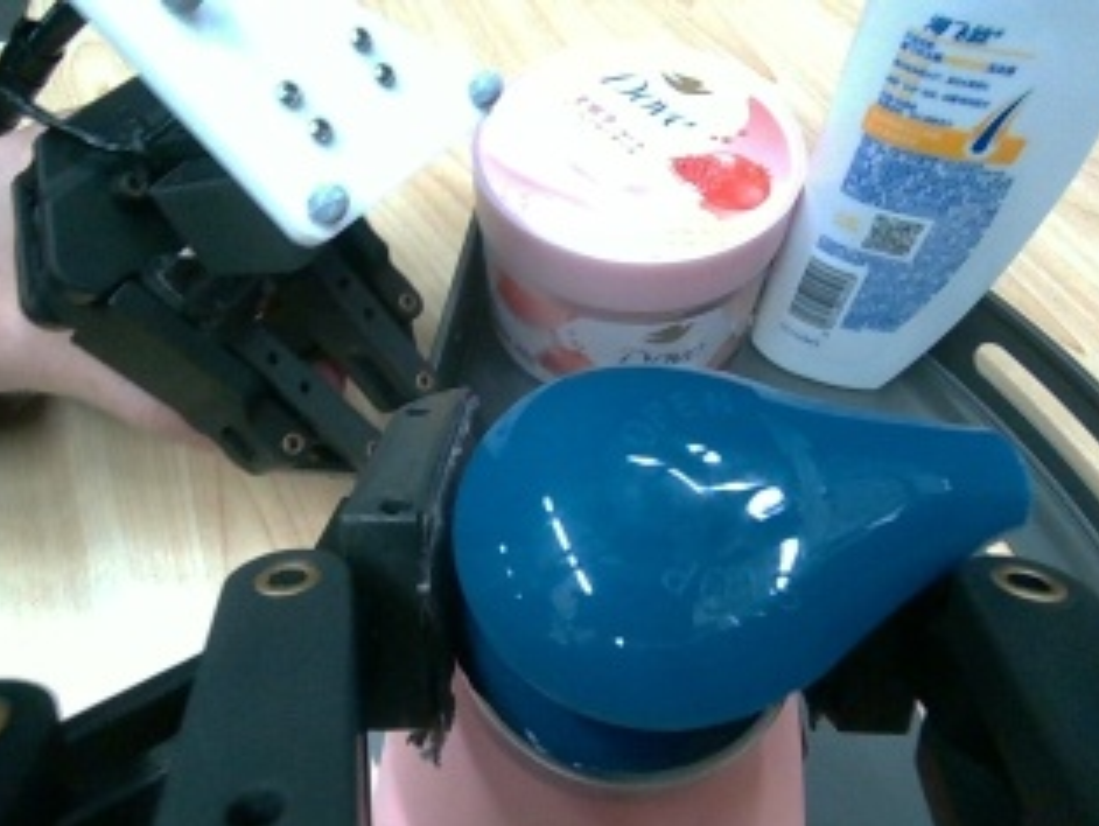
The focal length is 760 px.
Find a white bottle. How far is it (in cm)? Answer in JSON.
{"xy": [985, 78], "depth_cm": 15.9}
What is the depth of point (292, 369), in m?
0.183
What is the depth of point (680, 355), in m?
0.231
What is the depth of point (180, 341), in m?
0.163
